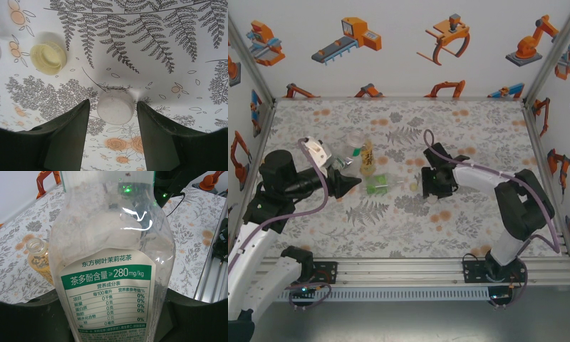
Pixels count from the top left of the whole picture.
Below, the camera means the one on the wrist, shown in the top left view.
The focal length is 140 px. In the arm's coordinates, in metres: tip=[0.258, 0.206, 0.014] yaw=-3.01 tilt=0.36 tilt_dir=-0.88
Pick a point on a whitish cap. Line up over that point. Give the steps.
Whitish cap: pixel (115, 109)
Going straight down, the gripper lands at: (113, 103)
Gap right in the image ≈ 0.003 m
Gap up in the image ≈ -0.003 m
Image right, in the arm's axes = (cos(yaw), sin(yaw)) = (cos(-3.01), sin(-3.01)) = (-0.991, -0.131)
Image up, in the arm's axes = (-sin(yaw), cos(yaw)) = (0.131, -0.991)
Move = gap right × image right + gap up × image up = 0.003 × (-0.991, -0.131) + (-0.003) × (0.131, -0.991) = (-0.003, 0.003) m
Goal = tip + move = (0.258, 0.206) + (-0.003, 0.003) = (0.255, 0.209) m
Distance to move = √((-0.003)² + 0.003²) = 0.004 m
Lined up to begin with (within 0.02 m)? 0.004 < 0.02, so yes
